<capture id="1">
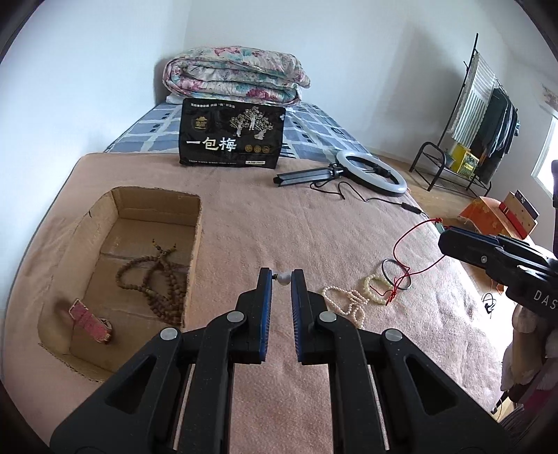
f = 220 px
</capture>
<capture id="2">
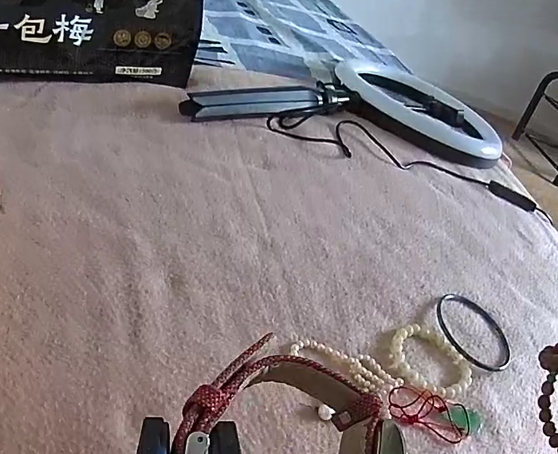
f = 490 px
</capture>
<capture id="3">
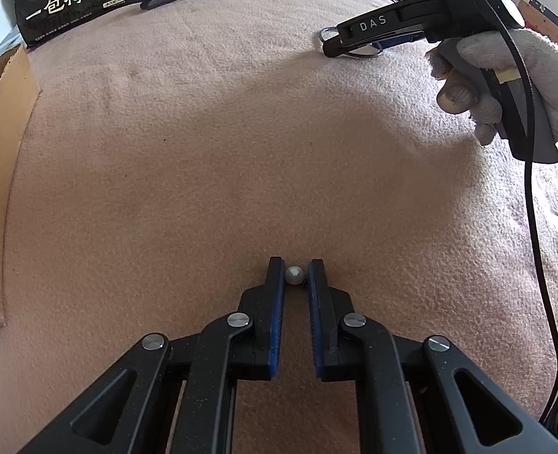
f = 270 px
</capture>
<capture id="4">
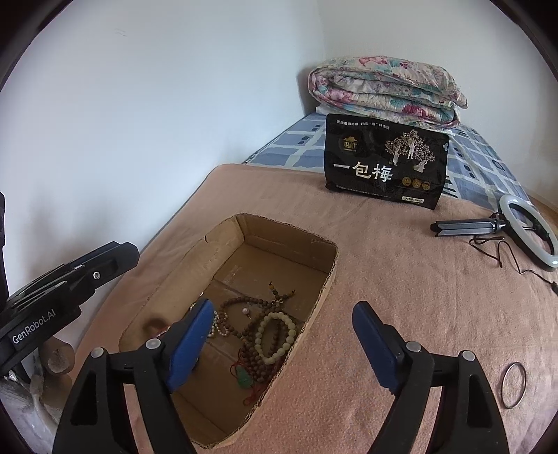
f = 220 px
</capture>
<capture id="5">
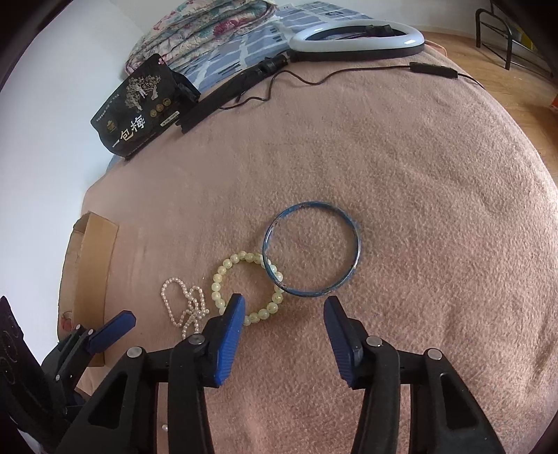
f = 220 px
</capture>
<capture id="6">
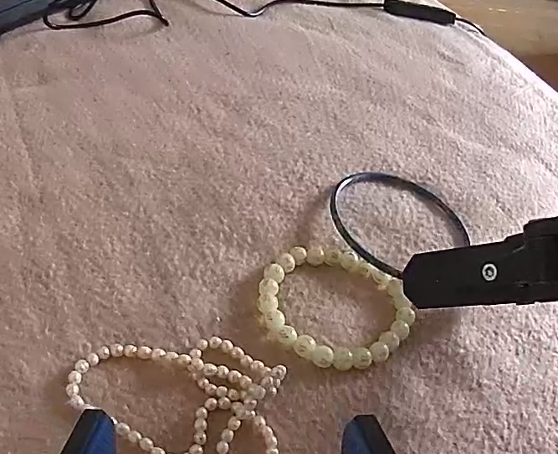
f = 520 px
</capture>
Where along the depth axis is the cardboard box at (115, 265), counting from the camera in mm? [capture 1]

233 millimetres

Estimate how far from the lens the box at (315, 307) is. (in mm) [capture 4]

199 millimetres

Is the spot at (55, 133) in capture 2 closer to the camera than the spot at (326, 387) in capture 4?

no

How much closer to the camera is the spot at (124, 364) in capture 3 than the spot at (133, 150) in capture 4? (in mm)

257 millimetres

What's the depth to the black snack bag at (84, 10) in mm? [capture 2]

422 millimetres

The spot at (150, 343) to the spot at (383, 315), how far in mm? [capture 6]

91 millimetres

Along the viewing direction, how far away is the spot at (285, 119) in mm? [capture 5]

214 millimetres

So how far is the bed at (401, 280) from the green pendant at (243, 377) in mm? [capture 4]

238 millimetres

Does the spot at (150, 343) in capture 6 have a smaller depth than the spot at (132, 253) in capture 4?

no

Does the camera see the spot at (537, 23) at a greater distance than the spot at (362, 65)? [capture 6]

yes

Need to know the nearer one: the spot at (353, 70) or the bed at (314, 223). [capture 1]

the bed at (314, 223)

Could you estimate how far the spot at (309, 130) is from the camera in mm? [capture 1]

879 millimetres

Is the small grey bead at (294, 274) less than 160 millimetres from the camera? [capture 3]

yes

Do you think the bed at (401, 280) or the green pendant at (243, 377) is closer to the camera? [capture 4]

the green pendant

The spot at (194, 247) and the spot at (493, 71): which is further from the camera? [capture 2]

the spot at (493, 71)

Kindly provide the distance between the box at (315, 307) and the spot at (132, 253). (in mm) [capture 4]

167 millimetres

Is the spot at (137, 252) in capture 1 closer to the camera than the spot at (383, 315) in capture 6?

no

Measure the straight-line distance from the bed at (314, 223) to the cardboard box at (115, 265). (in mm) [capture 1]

345 millimetres

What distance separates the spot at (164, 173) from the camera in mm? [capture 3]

145 millimetres

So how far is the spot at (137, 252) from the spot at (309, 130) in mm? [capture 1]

829 millimetres

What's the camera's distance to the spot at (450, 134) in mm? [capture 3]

183 millimetres

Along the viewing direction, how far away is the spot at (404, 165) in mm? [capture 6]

270 millimetres

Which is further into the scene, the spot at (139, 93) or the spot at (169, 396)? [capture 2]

the spot at (139, 93)

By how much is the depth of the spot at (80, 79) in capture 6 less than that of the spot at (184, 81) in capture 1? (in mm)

525 millimetres

